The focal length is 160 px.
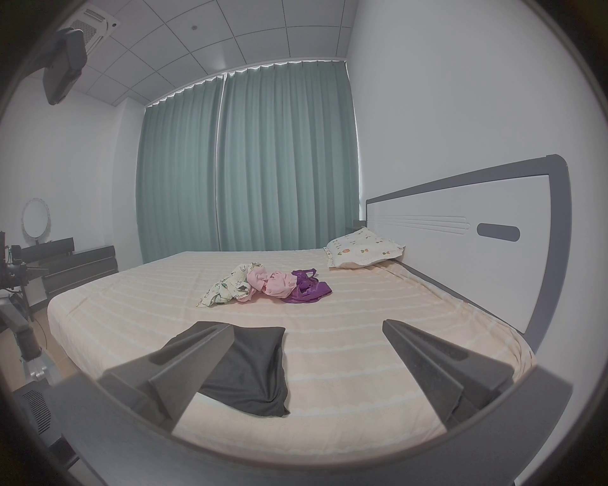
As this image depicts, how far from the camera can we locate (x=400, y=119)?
2.486 feet

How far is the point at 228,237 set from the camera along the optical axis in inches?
76.12

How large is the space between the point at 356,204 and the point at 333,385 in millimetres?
1818

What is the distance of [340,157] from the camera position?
1744mm

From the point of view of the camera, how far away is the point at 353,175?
5.821ft

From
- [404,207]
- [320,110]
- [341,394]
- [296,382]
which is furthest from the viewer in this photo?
[320,110]

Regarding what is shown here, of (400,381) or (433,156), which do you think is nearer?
(400,381)

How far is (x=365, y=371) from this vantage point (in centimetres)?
27.0

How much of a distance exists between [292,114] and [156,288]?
7.036ft

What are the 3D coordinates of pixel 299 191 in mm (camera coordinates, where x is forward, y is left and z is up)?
(1822, 51, 588)

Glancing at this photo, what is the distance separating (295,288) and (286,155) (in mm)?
1665

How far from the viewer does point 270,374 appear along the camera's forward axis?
261 millimetres

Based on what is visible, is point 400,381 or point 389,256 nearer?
point 400,381

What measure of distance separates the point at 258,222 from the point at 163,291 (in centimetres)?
136.0

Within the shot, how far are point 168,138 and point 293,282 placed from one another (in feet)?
9.207

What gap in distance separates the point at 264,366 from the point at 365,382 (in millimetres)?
198

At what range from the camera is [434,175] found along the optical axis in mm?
572

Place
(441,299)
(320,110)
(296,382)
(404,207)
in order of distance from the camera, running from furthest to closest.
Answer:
(320,110), (404,207), (441,299), (296,382)

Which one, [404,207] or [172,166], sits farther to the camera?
[172,166]

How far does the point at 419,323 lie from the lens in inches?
15.34

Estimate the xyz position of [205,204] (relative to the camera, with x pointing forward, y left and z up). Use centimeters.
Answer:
(186.5, 123.9, 49.4)

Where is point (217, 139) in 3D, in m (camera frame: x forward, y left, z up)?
(1.710, 1.081, 1.308)

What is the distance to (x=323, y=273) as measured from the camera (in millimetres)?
869
